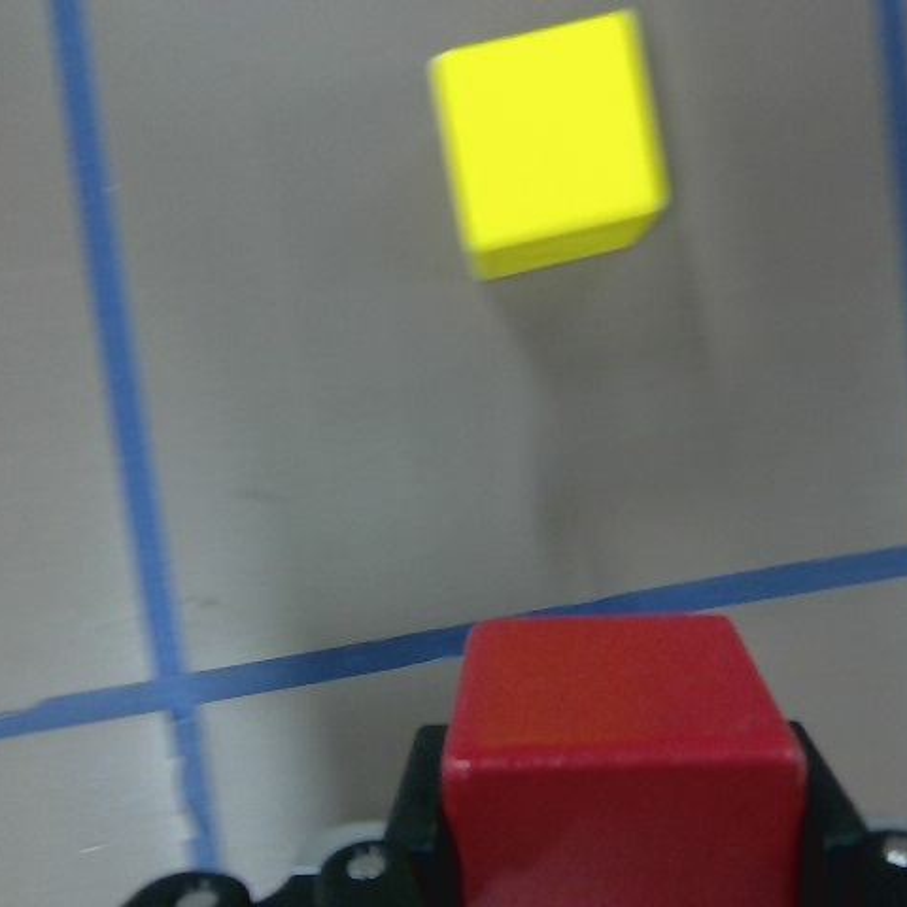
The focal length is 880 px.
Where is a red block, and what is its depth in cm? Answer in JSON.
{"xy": [622, 770], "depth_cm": 12.1}
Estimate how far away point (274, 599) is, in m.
0.27
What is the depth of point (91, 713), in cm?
26.9
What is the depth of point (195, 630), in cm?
26.9
